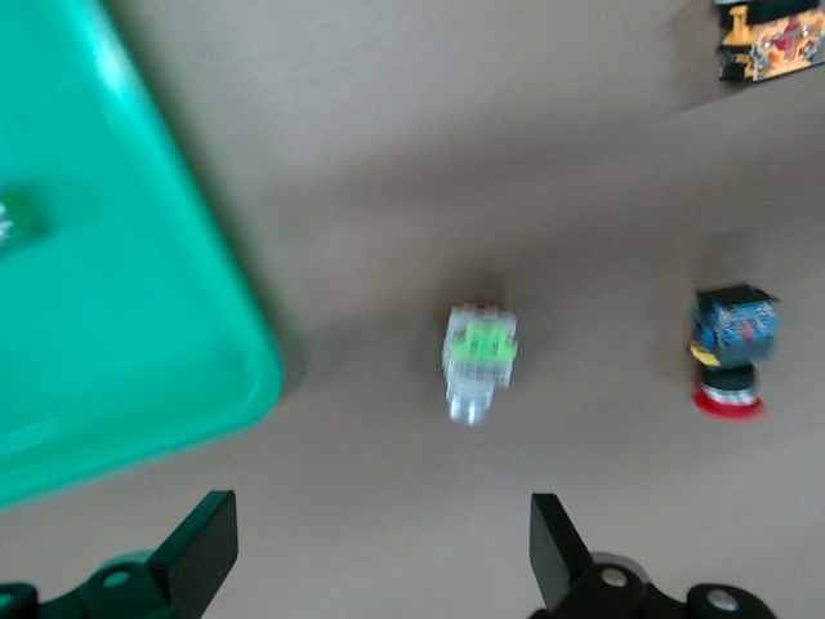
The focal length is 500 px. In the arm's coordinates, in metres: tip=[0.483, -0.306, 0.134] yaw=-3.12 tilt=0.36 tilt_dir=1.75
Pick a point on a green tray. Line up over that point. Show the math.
Green tray: pixel (138, 351)
Where the gripper would land: (383, 323)
Offset right in the picture ≈ -0.140 m
Offset up in the picture ≈ -0.011 m
Picture right, in the arm's axes = (cos(yaw), sin(yaw)) = (cos(-3.12), sin(-3.12)) = (-1.000, -0.022)
Picture up, in the arm's axes = (-sin(yaw), cos(yaw)) = (0.022, -1.000)
Move = offset right · picture right + offset up · picture up = -0.140 · (-1.000, -0.022) + (-0.011) · (0.022, -1.000) = (0.140, 0.014) m
Goal = tip + move = (0.483, -0.306) + (0.140, 0.014) = (0.623, -0.292) m
Distance to move = √(0.140² + 0.014²) = 0.141 m
Lined up before the move (within 0.02 m)? 0.141 ≥ 0.02, so no
